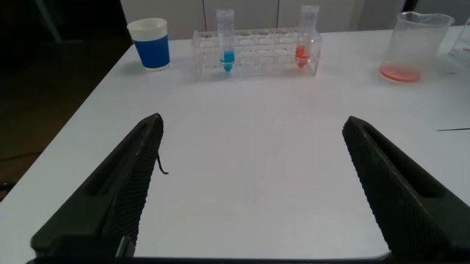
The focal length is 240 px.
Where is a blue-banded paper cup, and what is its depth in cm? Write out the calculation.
Location: (147, 29)
Edge pixels: (146, 18), (150, 70)
Size in the image = √((150 − 146)² + (70 − 18)²) = 52 px
Physical size ≈ 10.4 cm
Distance from the camera = focal length × physical size ÷ size in the image = 240 × 10.4 ÷ 52 = 48.0 cm
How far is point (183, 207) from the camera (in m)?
0.25
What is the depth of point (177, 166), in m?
0.30
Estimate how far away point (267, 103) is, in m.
0.40
